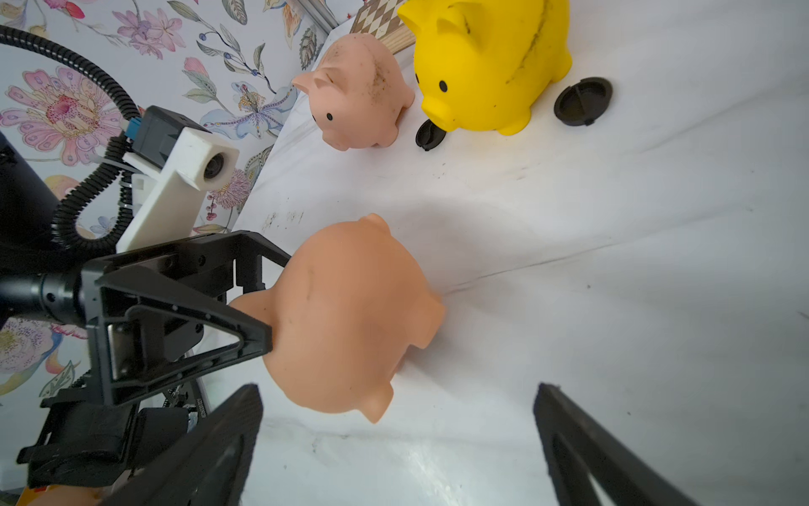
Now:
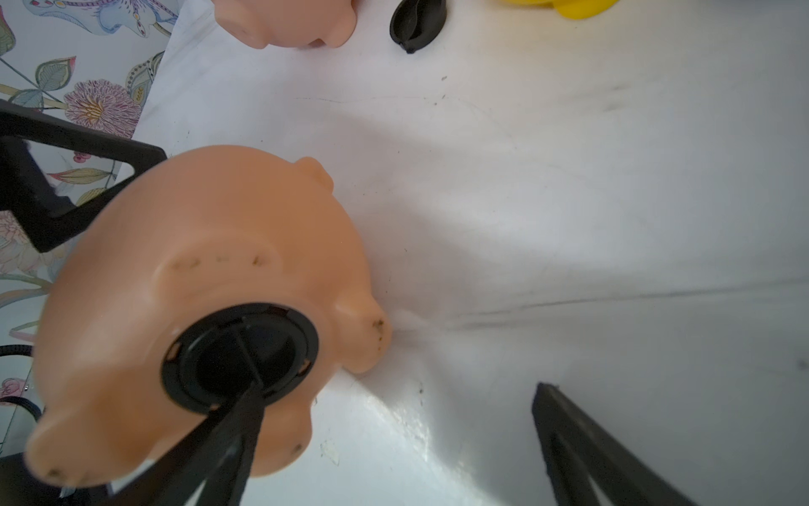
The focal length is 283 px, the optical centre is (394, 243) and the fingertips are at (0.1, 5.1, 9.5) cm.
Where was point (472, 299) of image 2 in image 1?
[455, 276]
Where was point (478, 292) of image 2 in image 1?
[458, 272]
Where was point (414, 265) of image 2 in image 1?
[426, 262]
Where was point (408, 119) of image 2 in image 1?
[424, 186]
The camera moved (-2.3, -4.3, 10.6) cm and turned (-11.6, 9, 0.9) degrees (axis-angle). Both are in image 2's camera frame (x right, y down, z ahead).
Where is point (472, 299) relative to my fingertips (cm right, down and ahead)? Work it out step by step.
Match in image 1: (455, 276)
Lens distortion: small
With the camera's turn undone = (455, 276) rotated by (11.6, -9, -0.9) degrees = (409, 218)
Shift in y = 218 - 299 = -81 px
Pixels from centre = 218 - 243 = -25 px
Depth = (focal length · move down - pixels from centre · move ahead) / shift = (283 · (-4.3) - (-25) · 10.6) / (-81) = (-1216.9 - (-265)) / (-81) = -951.9 / (-81) = 11.8 cm
Right of the camera = (x - centre x) · depth / focal length = (472 - 394) · 11.8 / 283 = 3.3 cm
Down from the camera = (y - centre y) · depth / focal length = (299 - 243) · 11.8 / 283 = 2.3 cm
From the fingertips = (right, down, depth) - fingertips = (3.3, 2.3, 11.8) - (0.1, 5.1, 9.5) = (3.2, -2.8, 2.3) cm
Between the fingers? no
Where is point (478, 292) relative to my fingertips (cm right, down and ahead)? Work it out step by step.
Match in image 1: (458, 272)
Lens distortion: small
With the camera's turn undone = (458, 272) rotated by (11.6, -9, -0.9) degrees = (412, 214)
Shift in y = 214 - 292 = -78 px
Pixels from centre = 214 - 243 = -29 px
Depth = (focal length · move down - pixels from centre · move ahead) / shift = (283 · (-4.3) - (-29) · 10.6) / (-78) = (-1216.9 - (-307.4)) / (-78) = -909.5 / (-78) = 11.7 cm
Right of the camera = (x - centre x) · depth / focal length = (478 - 394) · 11.7 / 283 = 3.5 cm
Down from the camera = (y - centre y) · depth / focal length = (292 - 243) · 11.7 / 283 = 2.0 cm
From the fingertips = (right, down, depth) - fingertips = (3.5, 2.0, 11.7) - (0.1, 5.1, 9.5) = (3.4, -3.1, 2.2) cm
Between the fingers? no
